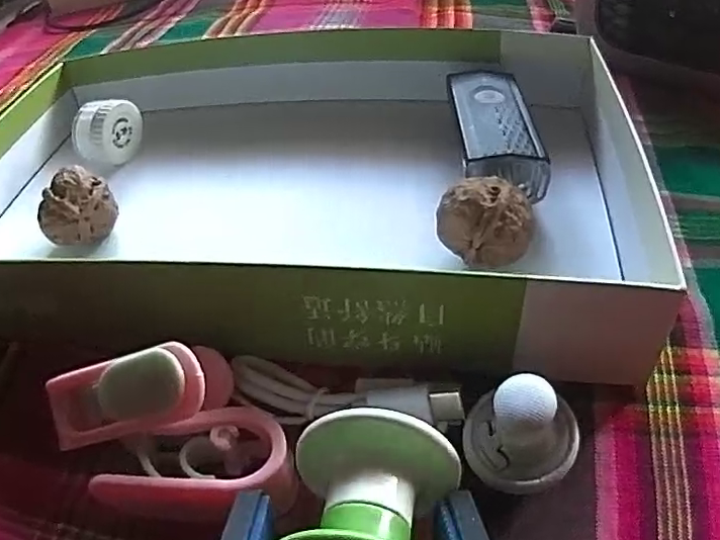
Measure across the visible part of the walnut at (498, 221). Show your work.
Actual size ≈ 2.7 cm
Edge pixels: (437, 221), (534, 221)
Apparent size = 534 - 437 = 97 px
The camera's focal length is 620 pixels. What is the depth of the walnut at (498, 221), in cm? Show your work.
Distance = focal length · actual size / apparent size = 620 · 2.7 / 97 = 17.3 cm
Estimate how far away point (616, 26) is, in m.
0.24
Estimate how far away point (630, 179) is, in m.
0.16
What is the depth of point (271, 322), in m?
0.15
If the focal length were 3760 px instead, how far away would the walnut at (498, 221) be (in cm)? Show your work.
Distance = focal length · actual size / apparent size = 3760 · 2.7 / 97 = 104.7 cm
